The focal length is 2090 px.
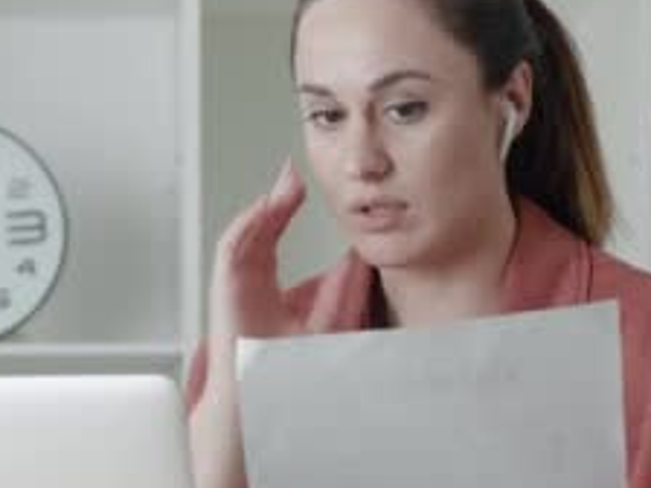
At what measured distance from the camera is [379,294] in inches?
76.9

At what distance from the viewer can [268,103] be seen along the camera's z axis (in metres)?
2.86

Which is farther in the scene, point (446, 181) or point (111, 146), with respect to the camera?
point (111, 146)

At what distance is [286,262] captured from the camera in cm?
284

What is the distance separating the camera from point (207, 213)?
9.27 feet

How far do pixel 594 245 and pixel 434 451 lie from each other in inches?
27.0

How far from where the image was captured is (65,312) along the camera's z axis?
2.83 meters

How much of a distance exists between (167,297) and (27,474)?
1.71 meters

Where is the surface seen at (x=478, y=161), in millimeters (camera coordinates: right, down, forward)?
(134, -72, 1853)

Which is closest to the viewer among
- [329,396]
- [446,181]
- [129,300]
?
[329,396]

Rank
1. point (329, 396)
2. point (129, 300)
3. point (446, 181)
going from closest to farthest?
point (329, 396), point (446, 181), point (129, 300)

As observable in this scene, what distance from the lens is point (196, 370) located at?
1.98 metres

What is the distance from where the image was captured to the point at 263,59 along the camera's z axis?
2.86 meters

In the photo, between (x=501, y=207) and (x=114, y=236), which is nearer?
(x=501, y=207)

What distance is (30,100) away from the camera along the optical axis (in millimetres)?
2845

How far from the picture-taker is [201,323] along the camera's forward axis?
2.49 metres

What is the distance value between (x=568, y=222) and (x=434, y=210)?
0.19 metres

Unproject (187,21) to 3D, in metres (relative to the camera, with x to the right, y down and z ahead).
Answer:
(-0.16, -0.26, 2.49)

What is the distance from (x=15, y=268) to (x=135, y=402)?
5.07ft

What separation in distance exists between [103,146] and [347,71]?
1.08 metres

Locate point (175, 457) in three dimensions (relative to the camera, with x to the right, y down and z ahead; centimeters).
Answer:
(-8, 12, 113)

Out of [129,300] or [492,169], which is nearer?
[492,169]

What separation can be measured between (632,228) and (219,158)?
0.60 meters
